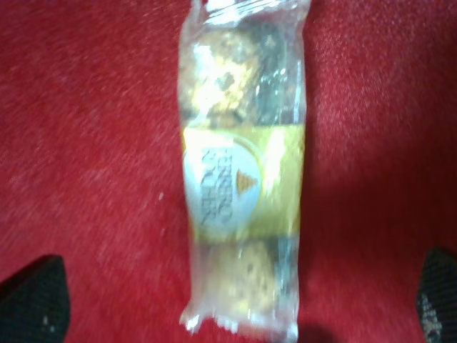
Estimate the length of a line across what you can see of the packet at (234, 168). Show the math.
Real size ≈ 4.5 cm
Opposite edges: (183, 167), (301, 171)
Size in the image = √((301 − 183)² + (171 − 167)²) = 118 px
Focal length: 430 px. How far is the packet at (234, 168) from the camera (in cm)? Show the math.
Distance = focal length × real size / size in the image = 430 × 4.5 / 118 = 16.4 cm
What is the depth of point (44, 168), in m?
0.191
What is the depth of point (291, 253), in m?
0.172
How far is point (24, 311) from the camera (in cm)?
9.0
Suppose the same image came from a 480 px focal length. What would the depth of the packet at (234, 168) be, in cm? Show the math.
Distance = focal length × real size / size in the image = 480 × 4.5 / 118 = 18.3 cm
